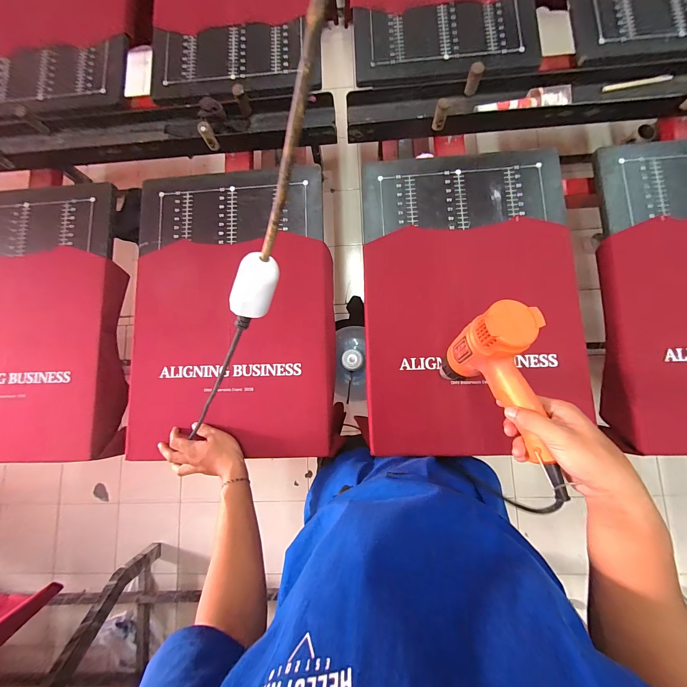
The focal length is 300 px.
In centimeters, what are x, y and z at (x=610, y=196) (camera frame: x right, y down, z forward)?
(53.2, -29.3, 58.9)

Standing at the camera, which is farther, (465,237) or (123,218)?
(123,218)

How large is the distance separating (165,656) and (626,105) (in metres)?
1.13

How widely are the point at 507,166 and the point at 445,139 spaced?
5.65 inches

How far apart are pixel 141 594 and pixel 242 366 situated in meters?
1.55

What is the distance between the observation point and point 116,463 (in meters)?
1.57

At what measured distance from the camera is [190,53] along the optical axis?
2.309ft

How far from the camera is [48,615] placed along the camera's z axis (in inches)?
56.44

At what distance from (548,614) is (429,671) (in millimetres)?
111

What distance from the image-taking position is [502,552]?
288mm

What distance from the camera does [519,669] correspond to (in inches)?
7.61

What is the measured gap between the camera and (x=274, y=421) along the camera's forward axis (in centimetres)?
55.8

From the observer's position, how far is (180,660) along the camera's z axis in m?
0.27

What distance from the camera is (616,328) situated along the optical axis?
57.2cm

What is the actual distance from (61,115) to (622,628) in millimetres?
1234

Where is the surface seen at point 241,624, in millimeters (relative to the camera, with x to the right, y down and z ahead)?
(-121, 334, 351)

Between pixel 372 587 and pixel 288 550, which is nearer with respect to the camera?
pixel 372 587

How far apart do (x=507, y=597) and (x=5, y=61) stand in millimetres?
1445

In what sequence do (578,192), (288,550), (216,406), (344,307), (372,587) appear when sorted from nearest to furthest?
1. (372,587)
2. (288,550)
3. (216,406)
4. (578,192)
5. (344,307)

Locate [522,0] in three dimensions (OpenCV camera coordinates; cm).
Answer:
(40.4, -77.5, 66.8)

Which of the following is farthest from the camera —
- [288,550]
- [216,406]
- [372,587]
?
[216,406]

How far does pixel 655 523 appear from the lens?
270 millimetres

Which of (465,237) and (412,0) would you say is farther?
(412,0)
